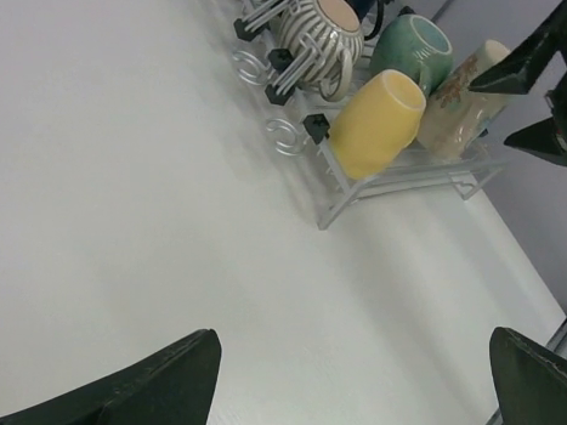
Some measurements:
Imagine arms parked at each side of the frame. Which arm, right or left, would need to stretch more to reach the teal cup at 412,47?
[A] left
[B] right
[A] left
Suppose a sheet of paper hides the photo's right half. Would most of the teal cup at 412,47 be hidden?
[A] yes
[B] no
[A] yes
